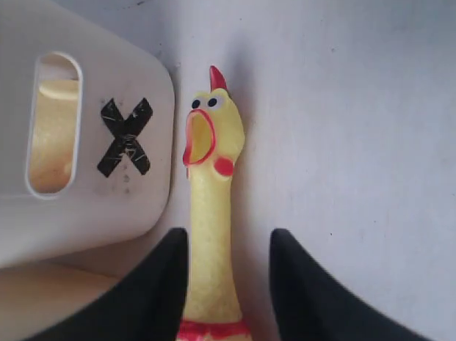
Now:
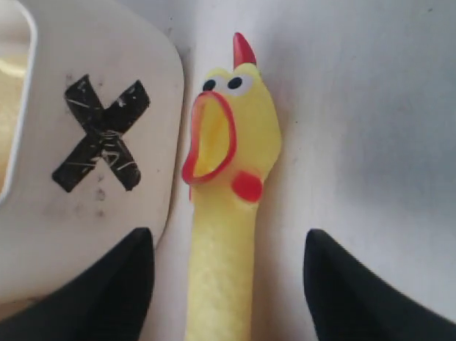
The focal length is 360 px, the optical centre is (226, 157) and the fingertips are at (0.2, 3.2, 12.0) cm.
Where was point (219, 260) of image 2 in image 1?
[209, 212]
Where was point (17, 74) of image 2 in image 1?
[56, 97]
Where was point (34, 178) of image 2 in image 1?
[87, 169]
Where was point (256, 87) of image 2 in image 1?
[227, 104]
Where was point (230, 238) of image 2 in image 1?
[214, 199]
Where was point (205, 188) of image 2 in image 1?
[197, 169]
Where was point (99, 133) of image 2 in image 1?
[122, 137]
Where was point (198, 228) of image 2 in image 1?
[194, 194]
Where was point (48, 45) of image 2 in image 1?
[89, 82]
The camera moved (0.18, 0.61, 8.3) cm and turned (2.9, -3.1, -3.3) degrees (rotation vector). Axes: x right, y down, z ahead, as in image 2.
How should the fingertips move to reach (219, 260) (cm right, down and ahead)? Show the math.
In image 1: (209, 212)
Lens distortion: small
With the camera's turn undone = (209, 212) rotated by (-2.9, 3.1, 3.3) degrees = (225, 230)
Parallax in y = 230 - 260 = -30 px
Pixels from centre = 230 - 157 = 73 px
Depth = (focal length · move down - pixels from centre · move ahead) / parallax = (360 · 0.61 - 73 · 8.3) / (-30) = (219.6 - 605.9) / (-30) = -386.3 / (-30) = 12.9 cm
Right of the camera = (x - centre x) · depth / focal length = (219 - 226) · 12.9 / 360 = -0.3 cm
Down from the camera = (y - centre y) · depth / focal length = (260 - 157) · 12.9 / 360 = 3.7 cm
From the fingertips = (right, down, depth) - fingertips = (-0.3, 3.7, 12.9) - (0.2, 3.2, 12.0) = (-0.5, 0.5, 0.9) cm
If I closed now, would that point be between the fingertips? maybe
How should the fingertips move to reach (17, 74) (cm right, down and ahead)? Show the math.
In image 1: (56, 97)
Lens distortion: small
With the camera's turn undone = (56, 97) rotated by (-2.9, 3.1, 3.3) degrees = (83, 108)
Parallax in x = 83 - 17 = 66 px
Pixels from centre = 83 - 226 = -143 px
Depth = (focal length · move right - pixels from centre · move ahead) / parallax = (360 · 0.18 - (-143) · 8.3) / 66 = (64.8 - (-1186.9)) / 66 = 1251.7 / 66 = 19.0 cm
Right of the camera ≈ -10.9 cm
Down from the camera ≈ -4.3 cm
From the fingertips = (right, down, depth) - fingertips = (-10.9, -4.3, 19.0) - (0.2, 3.2, 12.0) = (-11.1, -7.5, 7.0) cm
If I closed now, would that point be between the fingertips? no
